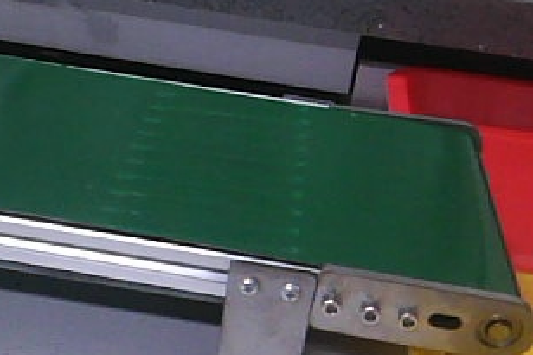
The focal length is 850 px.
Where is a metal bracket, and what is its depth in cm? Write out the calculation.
Pixel: (269, 300)
Opposite edges: (222, 328), (304, 340)
Apparent span = √((304 − 222)² + (340 − 328)²) = 83 px
Physical span ≈ 3.2 cm
Depth = focal length × physical span ÷ apparent span = 850 × 3.2 ÷ 83 = 32.8 cm
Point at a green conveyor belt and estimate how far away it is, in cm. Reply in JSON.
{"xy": [234, 172], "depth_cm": 37.4}
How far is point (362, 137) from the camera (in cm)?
41.6
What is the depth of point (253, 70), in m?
0.634
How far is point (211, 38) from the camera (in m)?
0.625
